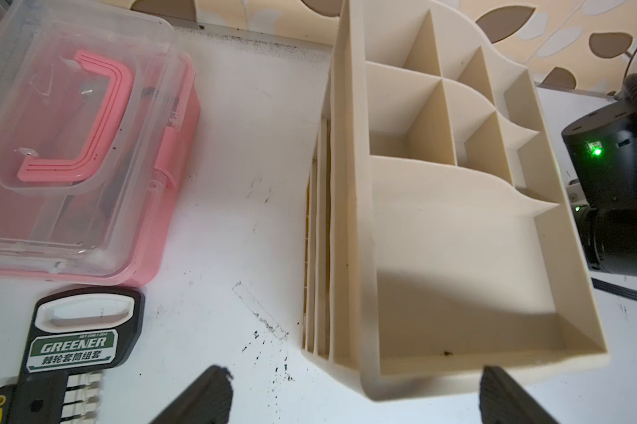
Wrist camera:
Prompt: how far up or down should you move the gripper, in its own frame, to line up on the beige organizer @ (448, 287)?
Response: down: 0.032 metres

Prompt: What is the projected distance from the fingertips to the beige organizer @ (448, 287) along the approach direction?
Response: 0.081 metres

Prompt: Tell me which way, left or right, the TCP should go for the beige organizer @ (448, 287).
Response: right

